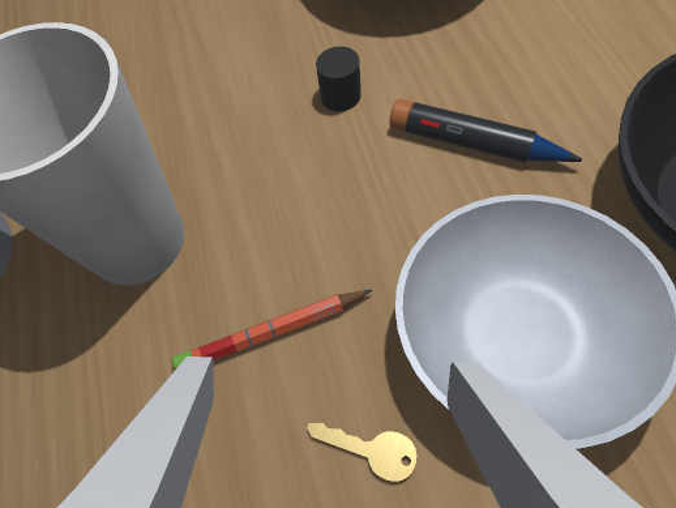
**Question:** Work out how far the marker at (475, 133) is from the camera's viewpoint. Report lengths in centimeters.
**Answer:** About 28.2 cm

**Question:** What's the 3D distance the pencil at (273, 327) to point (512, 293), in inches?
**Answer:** About 4.3 in

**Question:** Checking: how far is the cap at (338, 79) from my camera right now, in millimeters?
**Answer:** About 294 mm

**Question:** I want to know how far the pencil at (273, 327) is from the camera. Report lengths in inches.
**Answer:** About 9.7 in

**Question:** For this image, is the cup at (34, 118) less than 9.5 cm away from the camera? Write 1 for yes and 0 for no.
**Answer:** 0

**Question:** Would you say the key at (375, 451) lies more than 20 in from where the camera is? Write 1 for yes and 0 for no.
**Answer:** 0

